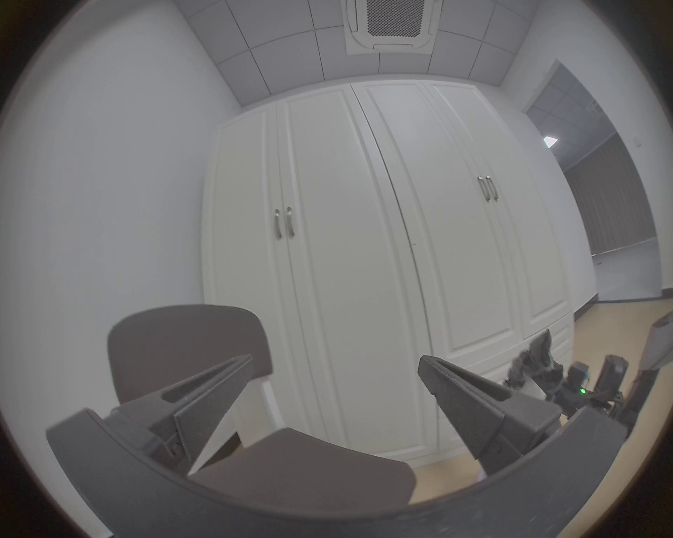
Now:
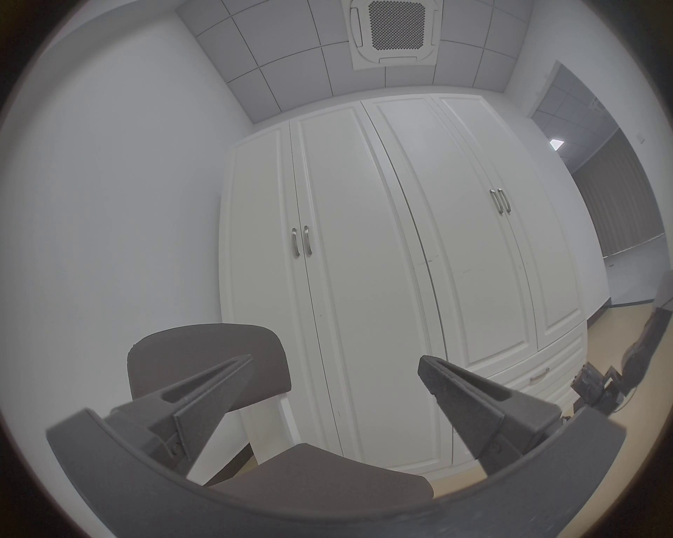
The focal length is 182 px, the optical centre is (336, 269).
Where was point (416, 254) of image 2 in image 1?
[400, 237]
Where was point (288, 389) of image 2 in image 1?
[270, 372]
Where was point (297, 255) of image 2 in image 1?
[279, 237]
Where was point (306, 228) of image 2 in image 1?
[289, 210]
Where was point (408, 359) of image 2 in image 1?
[392, 342]
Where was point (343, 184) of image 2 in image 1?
[329, 165]
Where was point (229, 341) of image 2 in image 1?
[209, 323]
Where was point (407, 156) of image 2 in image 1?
[394, 140]
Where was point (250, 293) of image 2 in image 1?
[232, 276]
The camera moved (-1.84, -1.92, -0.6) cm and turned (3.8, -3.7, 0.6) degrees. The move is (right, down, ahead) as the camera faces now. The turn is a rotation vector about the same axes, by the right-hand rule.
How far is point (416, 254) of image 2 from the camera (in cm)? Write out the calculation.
Match in image 1: (400, 237)
Lens distortion: small
Without the rotation = (400, 237) rotated by (-3.8, 3.7, -0.6) degrees = (413, 248)
Disparity in y = 248 - 254 = -6 px, too small to triangulate
Estimated depth ≈ 56.9 cm
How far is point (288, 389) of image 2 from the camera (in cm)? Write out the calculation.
Match in image 1: (270, 372)
Lens distortion: too large to triangulate
Estimated depth ≈ 43.6 cm
